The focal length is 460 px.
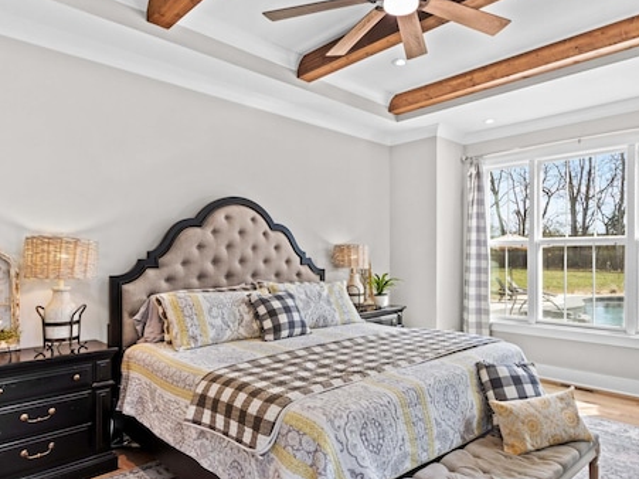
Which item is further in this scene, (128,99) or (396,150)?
(396,150)

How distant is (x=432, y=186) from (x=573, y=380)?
2451 mm

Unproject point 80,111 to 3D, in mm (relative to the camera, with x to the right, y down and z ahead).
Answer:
(-1582, -847, 3220)

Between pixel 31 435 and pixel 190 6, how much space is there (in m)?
2.58

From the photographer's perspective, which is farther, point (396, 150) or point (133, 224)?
point (396, 150)

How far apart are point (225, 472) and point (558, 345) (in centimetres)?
382

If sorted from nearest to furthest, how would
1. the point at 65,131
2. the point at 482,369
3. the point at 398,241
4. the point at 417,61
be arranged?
1. the point at 482,369
2. the point at 65,131
3. the point at 417,61
4. the point at 398,241

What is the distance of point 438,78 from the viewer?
4218mm

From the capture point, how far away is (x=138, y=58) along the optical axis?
344cm

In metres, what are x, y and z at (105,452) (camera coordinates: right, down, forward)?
(-1.28, 1.29, 2.82)

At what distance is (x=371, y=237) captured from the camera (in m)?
5.22

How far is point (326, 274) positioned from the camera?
4.73m

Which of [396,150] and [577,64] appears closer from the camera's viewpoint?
[577,64]

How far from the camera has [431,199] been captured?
5.03 metres

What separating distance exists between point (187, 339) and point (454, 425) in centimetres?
166

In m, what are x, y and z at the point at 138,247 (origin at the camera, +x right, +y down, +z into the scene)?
(-1.31, 0.06, 3.44)

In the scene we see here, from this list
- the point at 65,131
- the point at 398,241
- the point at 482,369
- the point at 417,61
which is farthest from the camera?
the point at 398,241

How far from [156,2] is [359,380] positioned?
2.55m

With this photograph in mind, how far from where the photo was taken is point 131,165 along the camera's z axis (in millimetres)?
3430

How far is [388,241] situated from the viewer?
5.40 meters

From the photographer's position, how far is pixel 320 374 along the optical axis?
2.20 metres

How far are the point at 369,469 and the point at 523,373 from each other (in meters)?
1.18

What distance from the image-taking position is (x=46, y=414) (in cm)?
263
